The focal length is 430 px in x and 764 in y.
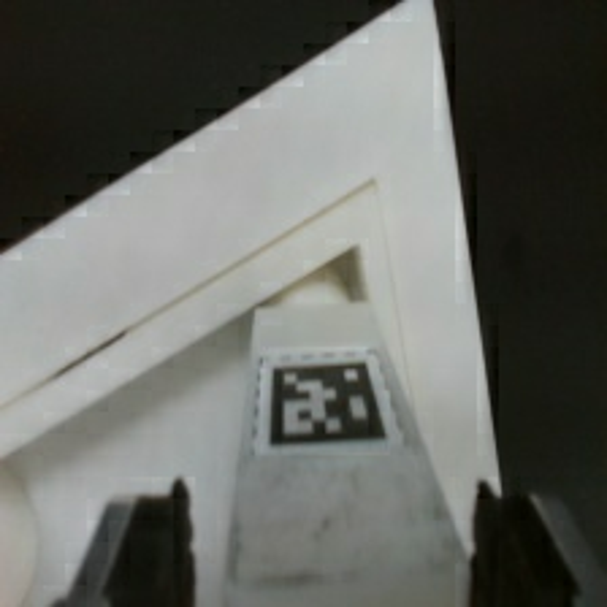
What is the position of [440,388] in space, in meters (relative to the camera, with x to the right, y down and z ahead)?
(0.036, 0.014, 0.115)

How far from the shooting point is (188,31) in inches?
4.93

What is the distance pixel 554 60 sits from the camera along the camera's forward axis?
0.132 meters

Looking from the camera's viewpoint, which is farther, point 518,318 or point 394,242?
point 518,318

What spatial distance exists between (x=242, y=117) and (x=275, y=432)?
4.9cm

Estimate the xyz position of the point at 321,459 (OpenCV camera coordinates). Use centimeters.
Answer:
(0.2, 1.5, 7.1)

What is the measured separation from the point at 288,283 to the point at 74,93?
0.073 metres

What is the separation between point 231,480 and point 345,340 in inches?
2.53

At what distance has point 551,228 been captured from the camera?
5.51 inches

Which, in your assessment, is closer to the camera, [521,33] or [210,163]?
[210,163]

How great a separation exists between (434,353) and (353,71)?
46 mm

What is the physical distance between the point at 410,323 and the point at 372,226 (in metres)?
0.018

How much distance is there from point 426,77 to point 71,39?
9.9cm

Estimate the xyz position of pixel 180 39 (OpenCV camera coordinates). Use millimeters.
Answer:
(-37, -43, 125)

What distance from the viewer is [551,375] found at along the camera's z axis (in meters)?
0.148

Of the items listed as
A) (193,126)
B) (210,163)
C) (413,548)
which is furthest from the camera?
(193,126)

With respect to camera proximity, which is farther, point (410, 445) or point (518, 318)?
point (518, 318)

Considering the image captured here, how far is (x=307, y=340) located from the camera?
98mm

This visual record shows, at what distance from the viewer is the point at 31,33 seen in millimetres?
123

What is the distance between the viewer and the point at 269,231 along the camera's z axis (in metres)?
0.108

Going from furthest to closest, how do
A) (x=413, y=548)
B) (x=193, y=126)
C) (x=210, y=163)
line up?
1. (x=193, y=126)
2. (x=210, y=163)
3. (x=413, y=548)

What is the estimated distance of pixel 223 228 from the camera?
0.107 metres

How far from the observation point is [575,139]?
136mm
